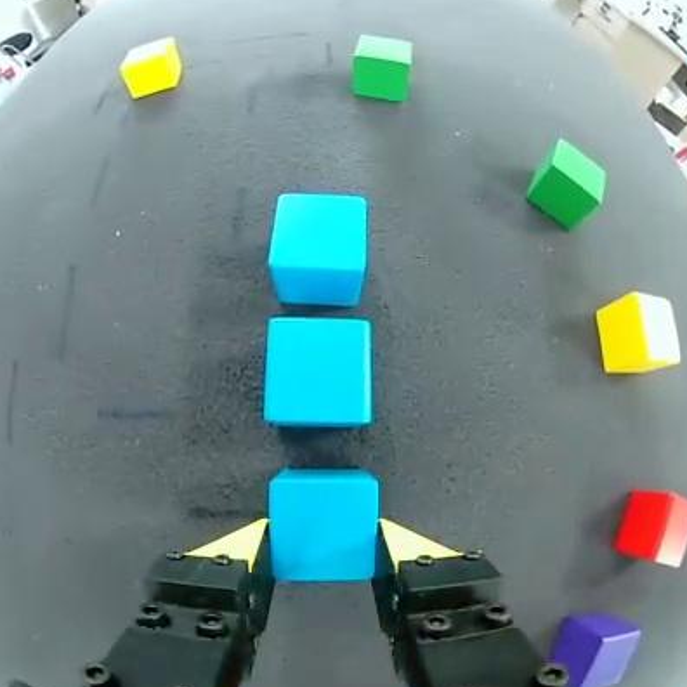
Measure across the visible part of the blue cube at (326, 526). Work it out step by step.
True span ≈ 2.9 cm
Edges: (269, 526), (379, 526)
Apparent span = 379 − 269 = 110 px
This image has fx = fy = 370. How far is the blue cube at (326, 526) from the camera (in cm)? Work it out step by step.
Depth = focal length × true span ÷ apparent span = 370 × 2.9 ÷ 110 = 9.8 cm
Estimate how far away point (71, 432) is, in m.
0.13
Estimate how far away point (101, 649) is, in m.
0.11
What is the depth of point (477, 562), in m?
0.07
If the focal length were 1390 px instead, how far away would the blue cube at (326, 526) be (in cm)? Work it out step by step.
Depth = focal length × true span ÷ apparent span = 1390 × 2.9 ÷ 110 = 36.6 cm
